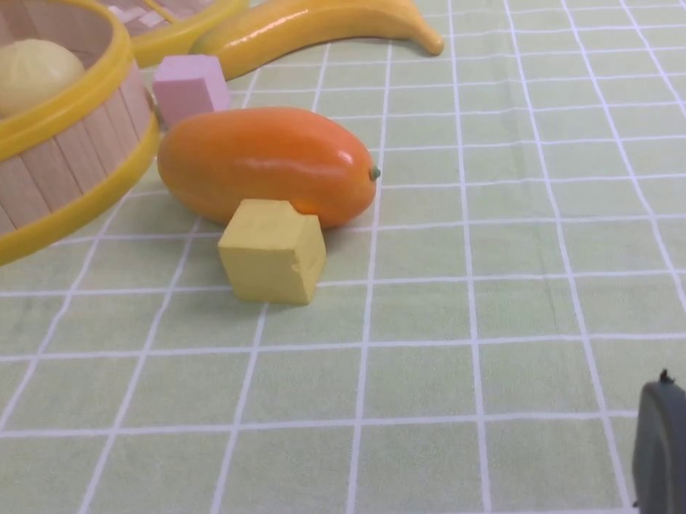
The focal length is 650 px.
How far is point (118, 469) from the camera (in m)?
0.250
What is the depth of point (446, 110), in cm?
43.3
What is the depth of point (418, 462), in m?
0.245
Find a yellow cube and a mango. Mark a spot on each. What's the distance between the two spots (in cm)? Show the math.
Yellow cube: pixel (273, 250), depth ≈ 28.6 cm
Mango: pixel (267, 163), depth ≈ 30.7 cm
Offset in the image plane ≈ 4.2 cm
Depth offset = 30.7 - 28.6 = 2.1 cm
Straight-line distance = sqrt(offset in the image plane^2 + depth offset^2) = sqrt(4.2^2 + 2.1^2) = 4.7 cm
